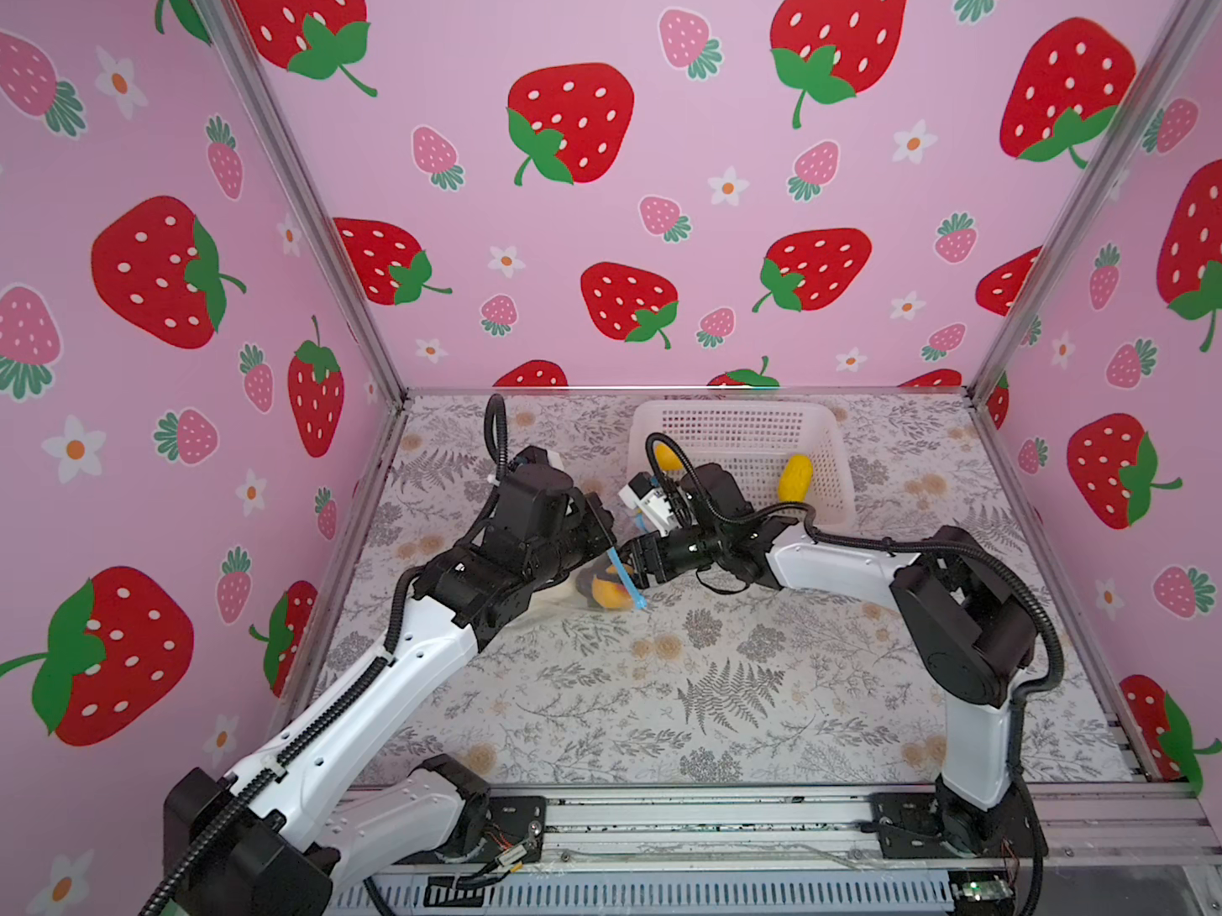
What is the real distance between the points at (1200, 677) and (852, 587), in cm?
44.7
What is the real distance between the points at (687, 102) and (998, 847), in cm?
104.0
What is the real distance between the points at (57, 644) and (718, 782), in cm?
71.8
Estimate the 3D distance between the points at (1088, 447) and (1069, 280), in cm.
28.3
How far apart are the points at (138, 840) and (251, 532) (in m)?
0.503
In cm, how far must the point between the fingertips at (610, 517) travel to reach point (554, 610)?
23.7
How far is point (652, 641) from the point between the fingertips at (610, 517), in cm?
24.7
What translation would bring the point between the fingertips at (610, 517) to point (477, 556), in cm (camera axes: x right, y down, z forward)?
-10.4, 1.0, -22.5
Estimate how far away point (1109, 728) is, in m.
0.843
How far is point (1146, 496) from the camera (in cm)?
84.4
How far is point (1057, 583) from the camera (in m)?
1.025
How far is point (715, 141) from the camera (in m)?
0.905
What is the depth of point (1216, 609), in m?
0.751
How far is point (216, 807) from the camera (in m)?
0.391
